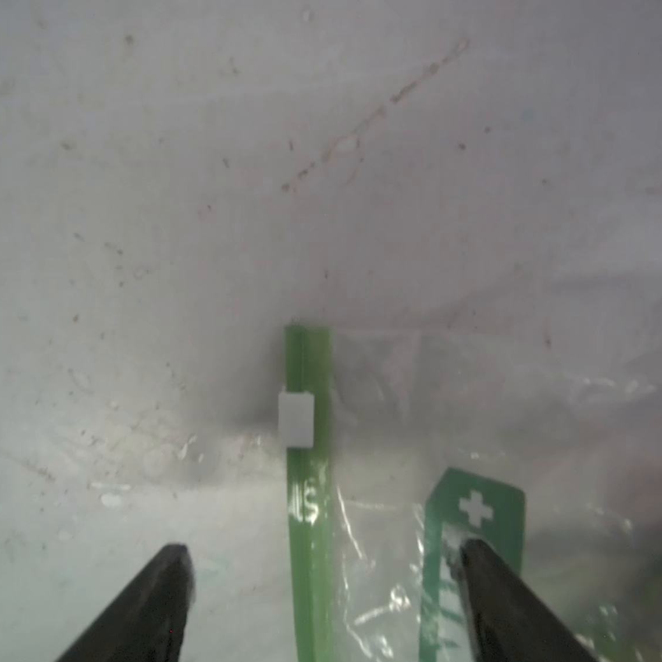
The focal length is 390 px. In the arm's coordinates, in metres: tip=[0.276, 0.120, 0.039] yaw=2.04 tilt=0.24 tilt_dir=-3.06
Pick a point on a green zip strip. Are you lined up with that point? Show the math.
Green zip strip: at (309, 580)
Going straight down, the gripper lands at: (315, 491)
Offset right in the picture ≈ -0.002 m
Offset up in the picture ≈ -0.032 m
Picture right, in the arm's axes = (cos(yaw), sin(yaw)) = (cos(2.04), sin(2.04)) = (-0.452, 0.892)
Picture up, in the arm's axes = (-sin(yaw), cos(yaw)) = (-0.892, -0.452)
Move = offset right × picture right + offset up × picture up = -0.002 × (-0.452, 0.892) + (-0.032) × (-0.892, -0.452) = (0.029, 0.013) m
Goal = tip + move = (0.276, 0.120) + (0.029, 0.013) = (0.305, 0.133) m
Distance to move = √(0.029² + 0.013²) = 0.032 m
Lined up (within 0.02 m)? 0.032 ≥ 0.02, so no
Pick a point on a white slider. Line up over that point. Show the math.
White slider: at (297, 420)
Going straight down, the gripper lands at: (315, 491)
Offset right in the picture ≈ -0.005 m
Offset up in the picture ≈ 0.025 m
Picture right, in the arm's axes = (cos(yaw), sin(yaw)) = (cos(2.04), sin(2.04)) = (-0.452, 0.892)
Picture up, in the arm's axes = (-sin(yaw), cos(yaw)) = (-0.892, -0.452)
Move = offset right × picture right + offset up × picture up = -0.005 × (-0.452, 0.892) + 0.025 × (-0.892, -0.452) = (-0.020, -0.016) m
Goal = tip + move = (0.276, 0.120) + (-0.020, -0.016) = (0.256, 0.104) m
Distance to move = √((-0.020)² + (-0.016)²) = 0.026 m
Lined up already (within 0.02 m)? 0.026 ≥ 0.02, so no
